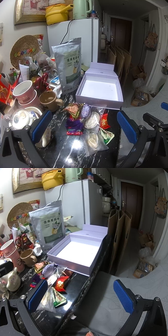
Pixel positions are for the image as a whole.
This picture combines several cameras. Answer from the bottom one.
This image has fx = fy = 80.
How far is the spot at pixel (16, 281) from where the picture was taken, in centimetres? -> It's 23.1cm away.
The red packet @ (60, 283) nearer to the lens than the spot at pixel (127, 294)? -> No
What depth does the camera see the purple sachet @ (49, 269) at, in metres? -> The camera is 0.287m from the purple sachet @ (49, 269).
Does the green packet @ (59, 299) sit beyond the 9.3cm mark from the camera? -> Yes
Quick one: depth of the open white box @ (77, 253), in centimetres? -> Somewhere near 43.8cm.
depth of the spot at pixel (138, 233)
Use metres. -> Roughly 2.453m from the viewpoint.
